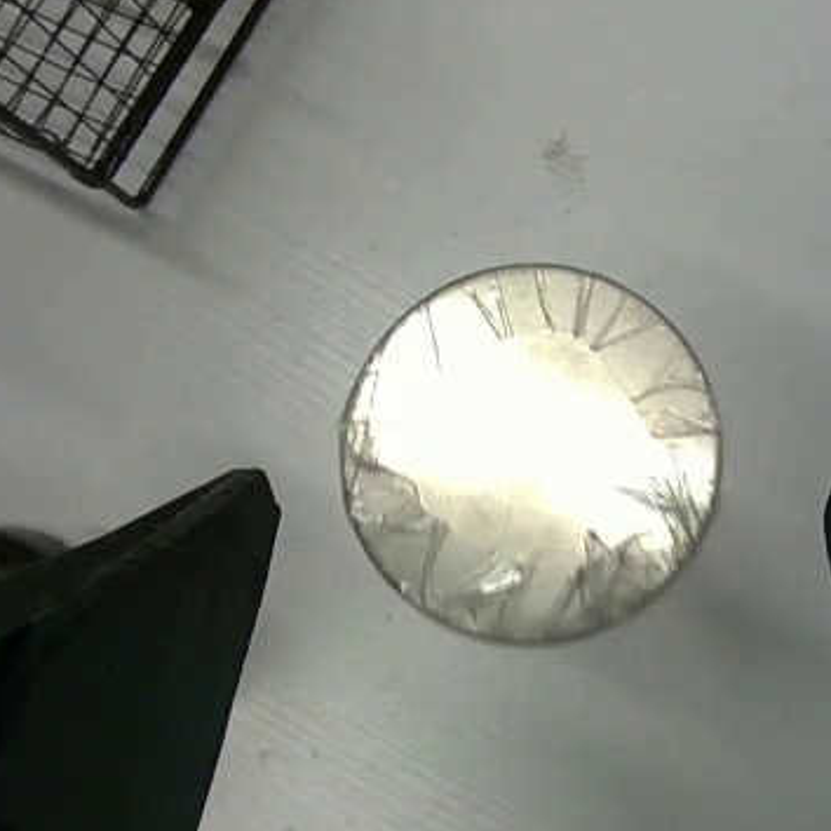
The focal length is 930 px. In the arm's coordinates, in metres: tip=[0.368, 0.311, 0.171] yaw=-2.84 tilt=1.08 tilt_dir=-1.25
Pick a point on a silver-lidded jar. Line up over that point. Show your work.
Silver-lidded jar: pixel (531, 454)
Going straight down, the gripper lands at: (547, 495)
Error right in the picture ≈ -0.003 m
Error up in the picture ≈ 0.007 m
Picture right, in the arm's axes = (cos(yaw), sin(yaw)) = (cos(-2.84), sin(-2.84)) = (-0.955, -0.297)
Picture up, in the arm's axes = (-sin(yaw), cos(yaw)) = (0.297, -0.955)
Move = error right × picture right + error up × picture up = -0.003 × (-0.955, -0.297) + 0.007 × (0.297, -0.955) = (0.005, -0.006) m
New position = tip + move = (0.368, 0.311) + (0.005, -0.006) = (0.373, 0.305) m
Length of the move = √(0.005² + (-0.006)²) = 0.008 m
Lined up to begin with (within 0.02 m)? 0.008 < 0.02, so yes
